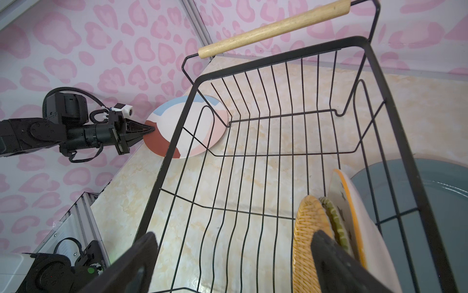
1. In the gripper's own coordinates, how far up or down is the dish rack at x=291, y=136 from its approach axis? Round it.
6 cm down
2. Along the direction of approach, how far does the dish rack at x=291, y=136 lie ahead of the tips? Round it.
29 cm
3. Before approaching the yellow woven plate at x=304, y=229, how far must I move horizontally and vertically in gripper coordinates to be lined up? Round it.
8 cm right, 7 cm down
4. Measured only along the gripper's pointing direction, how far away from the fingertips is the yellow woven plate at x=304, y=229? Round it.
7 cm
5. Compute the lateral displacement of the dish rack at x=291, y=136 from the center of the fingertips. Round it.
14 cm right
